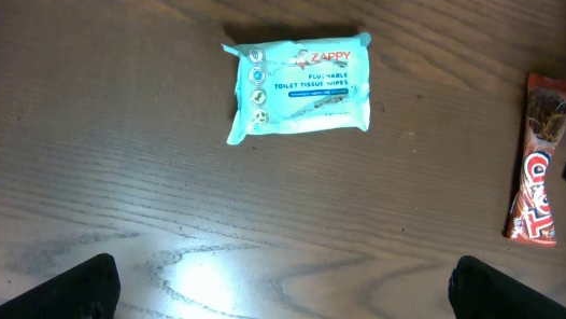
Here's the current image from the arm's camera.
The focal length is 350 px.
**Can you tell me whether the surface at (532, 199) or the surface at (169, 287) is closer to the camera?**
Of the surface at (532, 199) and the surface at (169, 287), nearest the camera position is the surface at (169, 287).

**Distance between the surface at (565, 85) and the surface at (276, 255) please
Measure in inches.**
Going straight from the surface at (565, 85) to the surface at (276, 255) covers 13.8 inches.

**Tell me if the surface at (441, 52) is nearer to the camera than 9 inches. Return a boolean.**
False

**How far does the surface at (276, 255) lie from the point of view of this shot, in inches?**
The depth of the surface at (276, 255) is 13.0 inches.

